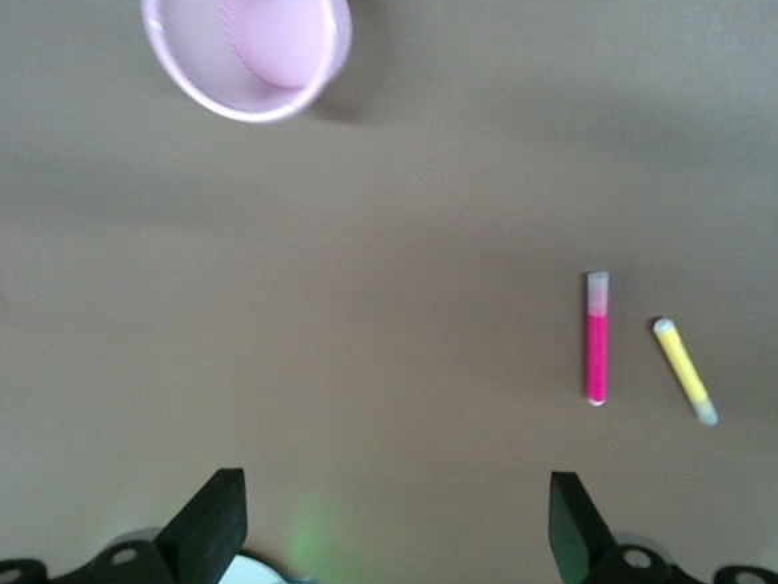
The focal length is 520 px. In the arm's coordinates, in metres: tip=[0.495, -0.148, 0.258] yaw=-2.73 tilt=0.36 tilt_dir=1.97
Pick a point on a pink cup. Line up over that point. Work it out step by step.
Pink cup: at (253, 48)
Going straight down, the gripper lands at: (416, 239)
Gap right in the picture ≈ -0.102 m
Gap up in the picture ≈ 0.137 m
Picture right, in the arm's axes = (cos(yaw), sin(yaw)) = (cos(-2.73), sin(-2.73)) = (-0.916, -0.400)
Picture up, in the arm's axes = (-sin(yaw), cos(yaw)) = (0.400, -0.916)
Move = gap right × picture right + gap up × picture up = -0.102 × (-0.916, -0.400) + 0.137 × (0.400, -0.916) = (0.148, -0.085) m
Target = tip + move = (0.495, -0.148) + (0.148, -0.085) = (0.643, -0.233) m
Length of the move = √(0.148² + (-0.085)²) = 0.171 m
Lined up before moving (within 0.02 m)? 0.171 ≥ 0.02, so no
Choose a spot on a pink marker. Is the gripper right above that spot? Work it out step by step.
Pink marker: at (596, 280)
Going straight down, the gripper lands at: (416, 239)
Gap right in the picture ≈ 0.144 m
Gap up in the picture ≈ -0.037 m
Picture right, in the arm's axes = (cos(yaw), sin(yaw)) = (cos(-2.73), sin(-2.73)) = (-0.916, -0.400)
Picture up, in the arm's axes = (-sin(yaw), cos(yaw)) = (0.400, -0.916)
Move = gap right × picture right + gap up × picture up = 0.144 × (-0.916, -0.400) + (-0.037) × (0.400, -0.916) = (-0.147, -0.024) m
Target = tip + move = (0.495, -0.148) + (-0.147, -0.024) = (0.348, -0.172) m
Length of the move = √((-0.147)² + (-0.024)²) = 0.149 m
Lined up (within 0.02 m)? 0.149 ≥ 0.02, so no
